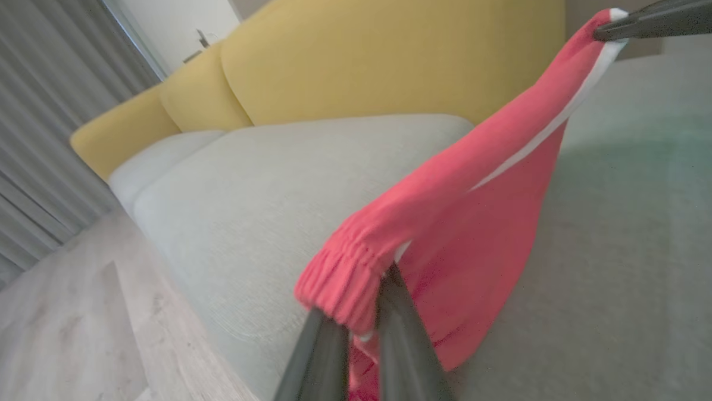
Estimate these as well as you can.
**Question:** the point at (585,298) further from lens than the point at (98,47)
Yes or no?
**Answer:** no

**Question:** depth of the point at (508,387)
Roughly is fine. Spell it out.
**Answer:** six inches

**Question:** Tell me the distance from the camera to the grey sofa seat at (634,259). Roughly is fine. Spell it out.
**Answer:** seven inches

